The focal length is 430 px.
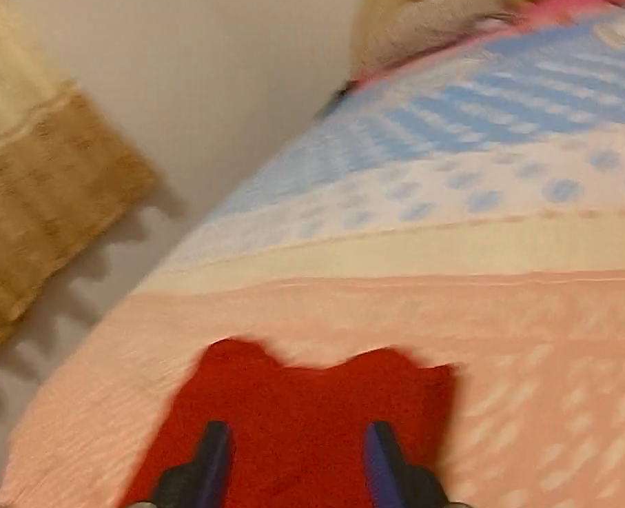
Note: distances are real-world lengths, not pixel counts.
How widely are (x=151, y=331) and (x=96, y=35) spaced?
166.9 cm

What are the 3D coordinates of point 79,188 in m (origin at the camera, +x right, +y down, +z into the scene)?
(-0.895, -0.285, 1.466)

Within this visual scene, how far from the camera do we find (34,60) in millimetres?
1329

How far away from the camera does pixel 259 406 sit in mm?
237

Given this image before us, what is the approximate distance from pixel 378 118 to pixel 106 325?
2.268 feet

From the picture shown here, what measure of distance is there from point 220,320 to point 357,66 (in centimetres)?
173.6

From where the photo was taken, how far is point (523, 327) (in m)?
0.23

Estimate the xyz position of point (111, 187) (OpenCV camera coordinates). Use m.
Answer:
(-0.790, -0.290, 1.552)

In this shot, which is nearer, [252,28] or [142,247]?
[142,247]

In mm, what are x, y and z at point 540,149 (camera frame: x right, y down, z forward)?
(228, -113, 377)

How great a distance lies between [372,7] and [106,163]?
128.9 centimetres

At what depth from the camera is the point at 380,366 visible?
0.21 m

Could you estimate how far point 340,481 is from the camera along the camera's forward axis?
0.16 meters

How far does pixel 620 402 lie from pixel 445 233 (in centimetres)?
21.4

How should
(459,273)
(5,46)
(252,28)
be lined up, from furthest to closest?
(252,28), (5,46), (459,273)

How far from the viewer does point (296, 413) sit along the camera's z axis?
0.21 metres

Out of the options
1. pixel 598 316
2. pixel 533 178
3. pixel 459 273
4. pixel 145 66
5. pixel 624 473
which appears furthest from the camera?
pixel 145 66

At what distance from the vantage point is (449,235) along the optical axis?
342 mm

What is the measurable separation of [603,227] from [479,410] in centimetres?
16.9

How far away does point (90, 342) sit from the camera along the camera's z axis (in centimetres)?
72.5

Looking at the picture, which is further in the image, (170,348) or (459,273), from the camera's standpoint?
(170,348)

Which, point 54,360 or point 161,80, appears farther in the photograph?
point 161,80

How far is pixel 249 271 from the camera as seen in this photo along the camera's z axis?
52.9cm
